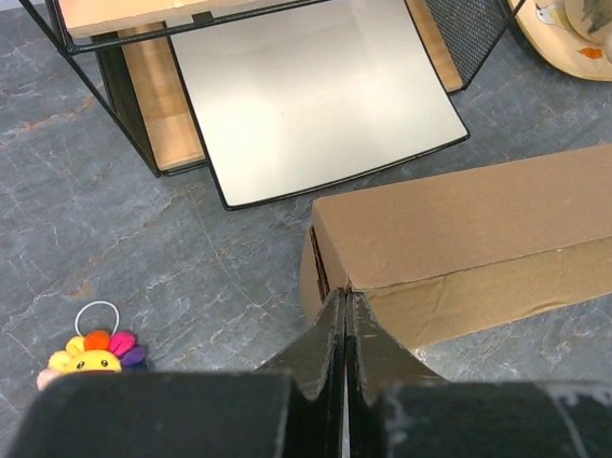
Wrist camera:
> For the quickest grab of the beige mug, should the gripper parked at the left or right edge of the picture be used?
right
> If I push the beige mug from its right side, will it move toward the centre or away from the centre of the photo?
toward the centre
